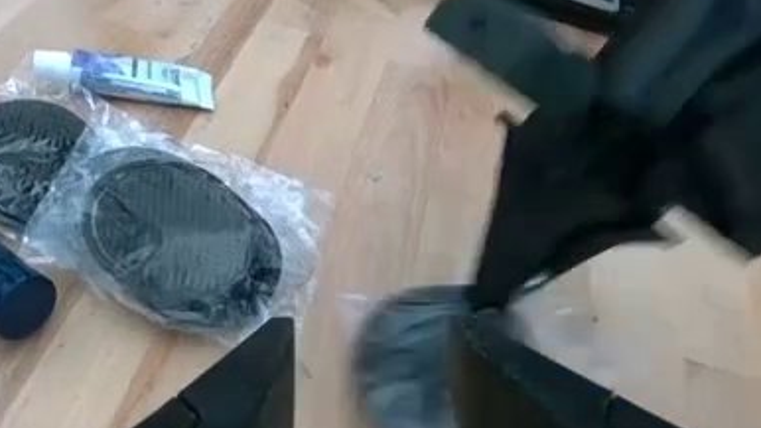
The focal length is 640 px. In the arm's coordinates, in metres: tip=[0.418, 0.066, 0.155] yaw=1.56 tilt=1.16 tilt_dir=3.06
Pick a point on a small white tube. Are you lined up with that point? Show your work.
Small white tube: at (121, 75)
Going straight down, the gripper lands: below the picture
Gap right in the picture ≈ -0.100 m
Gap up in the picture ≈ 0.251 m
Picture right, in the arm's axes = (cos(yaw), sin(yaw)) = (cos(1.56), sin(1.56)) = (0.011, 1.000)
Picture up, in the arm's axes = (-sin(yaw), cos(yaw)) = (-1.000, 0.011)
Move = gap right × picture right + gap up × picture up = -0.100 × (0.011, 1.000) + 0.251 × (-1.000, 0.011) = (-0.252, -0.097) m
New position = tip + move = (0.418, 0.066) + (-0.252, -0.097) = (0.166, -0.031) m
Distance to move = √((-0.252)² + (-0.097)²) = 0.270 m
Lined up (within 0.02 m)? 0.270 ≥ 0.02, so no
